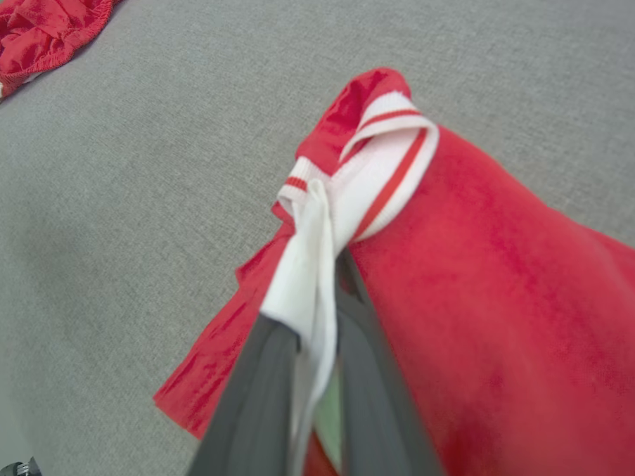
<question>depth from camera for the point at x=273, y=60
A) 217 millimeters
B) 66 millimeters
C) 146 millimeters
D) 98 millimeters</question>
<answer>A</answer>
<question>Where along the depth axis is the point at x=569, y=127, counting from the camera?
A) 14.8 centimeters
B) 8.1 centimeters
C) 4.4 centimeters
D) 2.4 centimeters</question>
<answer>A</answer>
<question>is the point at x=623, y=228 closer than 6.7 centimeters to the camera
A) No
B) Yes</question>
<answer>A</answer>
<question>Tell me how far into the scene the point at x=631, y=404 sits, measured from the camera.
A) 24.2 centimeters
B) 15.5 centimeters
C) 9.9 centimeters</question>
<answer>C</answer>
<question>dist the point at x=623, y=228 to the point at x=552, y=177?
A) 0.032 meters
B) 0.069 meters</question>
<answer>A</answer>
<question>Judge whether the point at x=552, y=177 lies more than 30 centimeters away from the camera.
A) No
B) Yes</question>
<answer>A</answer>
